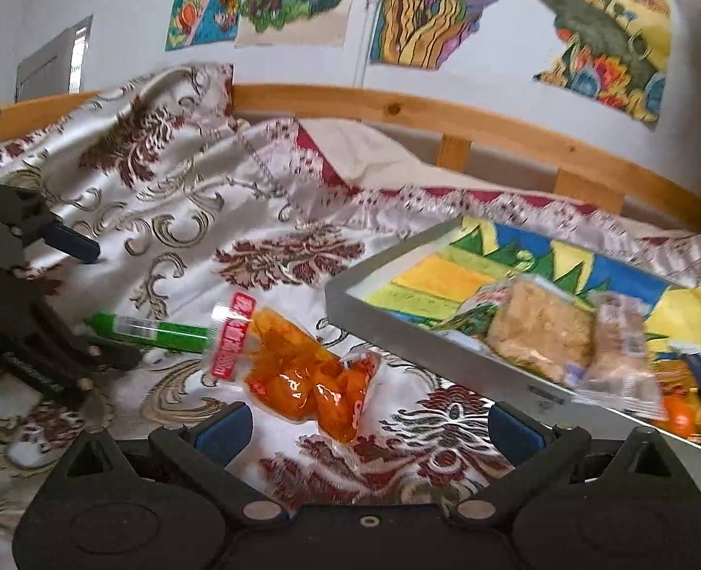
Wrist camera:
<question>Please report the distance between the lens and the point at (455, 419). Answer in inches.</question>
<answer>Close to 8.0 inches.</answer>
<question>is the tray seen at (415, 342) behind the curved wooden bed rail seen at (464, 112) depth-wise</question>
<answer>no</answer>
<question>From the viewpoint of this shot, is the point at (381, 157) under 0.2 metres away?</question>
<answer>no</answer>
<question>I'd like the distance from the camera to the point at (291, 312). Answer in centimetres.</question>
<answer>I'd estimate 29.5 centimetres.</answer>
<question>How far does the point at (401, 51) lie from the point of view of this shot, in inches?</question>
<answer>21.7 inches, roughly.</answer>
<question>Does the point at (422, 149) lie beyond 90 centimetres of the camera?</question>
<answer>no</answer>
